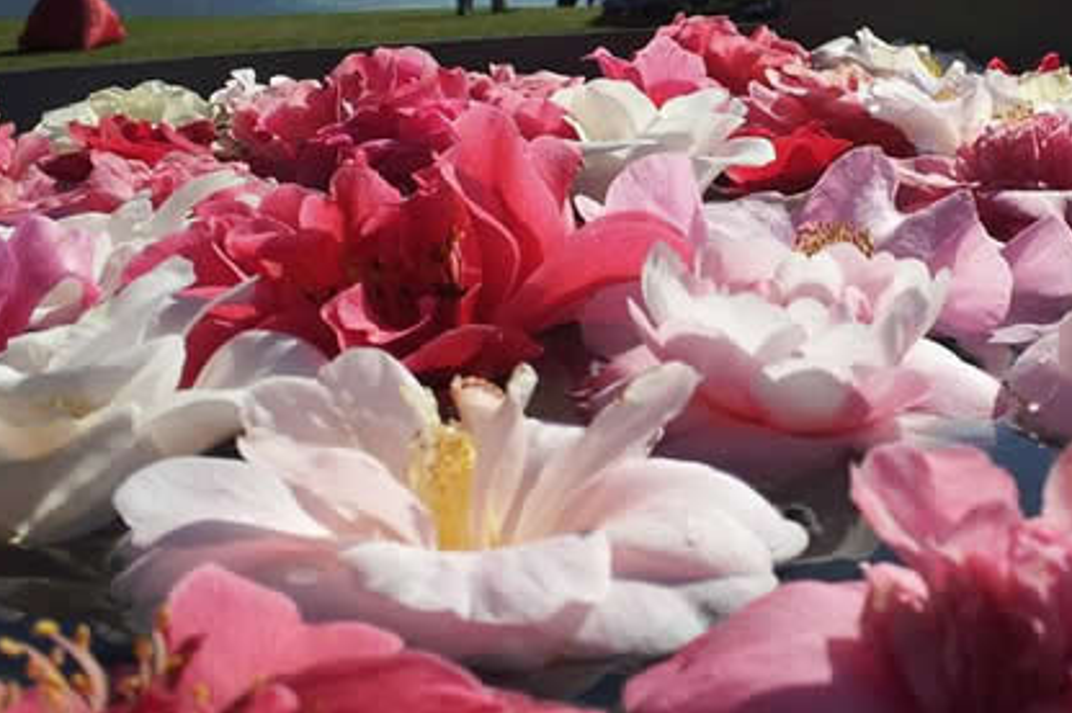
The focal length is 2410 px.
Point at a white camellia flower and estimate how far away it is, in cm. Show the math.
Position in the image: (467, 518)
Edges: (122, 487), (802, 544)
Apparent span = √((802 − 122)² + (544 − 487)²) = 682 px
Real span ≈ 9.6 cm
Distance from the camera = focal length × real span / apparent span = 2410 × 9.6 / 682 = 33.9 cm
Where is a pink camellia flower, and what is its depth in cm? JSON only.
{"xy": [1003, 711], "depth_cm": 33.0}
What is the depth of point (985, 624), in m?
0.33
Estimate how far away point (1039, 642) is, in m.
0.33
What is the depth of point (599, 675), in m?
0.34
